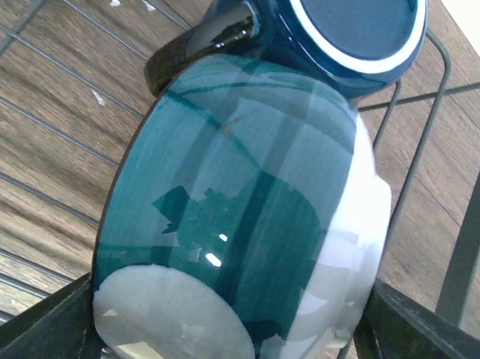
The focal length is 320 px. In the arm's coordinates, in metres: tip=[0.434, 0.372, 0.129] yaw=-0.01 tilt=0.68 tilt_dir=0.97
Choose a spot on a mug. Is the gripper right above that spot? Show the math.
Mug: at (243, 228)
Where the gripper would land: (229, 292)
Offset right in the picture ≈ -0.008 m (measured parallel to the ground, though from here the point appears right of the landing spot)
Offset up in the picture ≈ 0.021 m
Picture right, in the arm's axes = (cos(yaw), sin(yaw)) = (cos(-0.01), sin(-0.01)) = (1.000, -0.010)
Picture up, in the arm's axes = (-sin(yaw), cos(yaw)) = (0.010, 1.000)
Move = offset right × picture right + offset up × picture up = -0.008 × (1.000, -0.010) + 0.021 × (0.010, 1.000) = (-0.008, 0.021) m
New position = tip + move = (0.434, 0.372) + (-0.008, 0.021) = (0.426, 0.393) m
Distance to move = √((-0.008)² + 0.021²) = 0.022 m
Lined up (within 0.02 m)? 0.022 ≥ 0.02, so no
